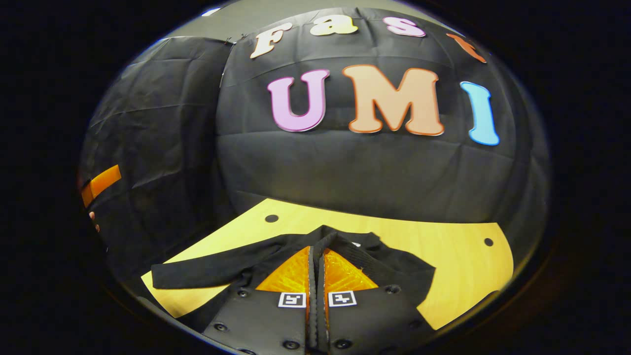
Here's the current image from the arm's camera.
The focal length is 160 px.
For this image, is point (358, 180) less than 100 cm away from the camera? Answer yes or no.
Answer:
Yes
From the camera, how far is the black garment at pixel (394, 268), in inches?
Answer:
Measured from the camera, the black garment at pixel (394, 268) is 12.4 in away.
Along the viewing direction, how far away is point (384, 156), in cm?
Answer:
The estimated depth of point (384, 156) from the camera is 55.0 cm.
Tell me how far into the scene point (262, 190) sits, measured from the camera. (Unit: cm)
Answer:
Looking through the camera, point (262, 190) is about 85.6 cm away.
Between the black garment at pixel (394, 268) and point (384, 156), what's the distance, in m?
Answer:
The segment joining the black garment at pixel (394, 268) and point (384, 156) has a length of 0.438 m.
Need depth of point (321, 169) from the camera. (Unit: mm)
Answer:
Point (321, 169) sits 677 mm from the camera.
